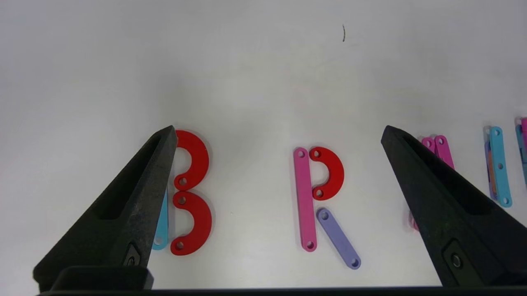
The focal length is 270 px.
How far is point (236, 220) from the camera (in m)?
0.323
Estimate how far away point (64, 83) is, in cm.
31.3
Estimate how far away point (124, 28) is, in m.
0.335
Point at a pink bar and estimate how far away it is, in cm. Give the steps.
Pixel: (301, 155)
Opposite edges: (300, 147), (309, 251)
Apparent size = √((309 - 300)² + (251 - 147)²) = 104 px
Actual size ≈ 13.1 cm
Depth = focal length × actual size / apparent size = 270 × 13.1 / 104 = 34.0 cm
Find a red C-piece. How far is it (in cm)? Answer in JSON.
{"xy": [321, 154], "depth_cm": 35.1}
